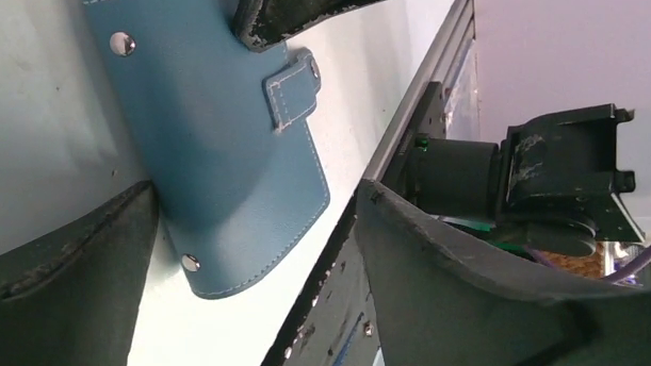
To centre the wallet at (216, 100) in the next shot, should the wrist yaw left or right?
left
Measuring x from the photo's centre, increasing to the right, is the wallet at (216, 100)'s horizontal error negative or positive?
negative
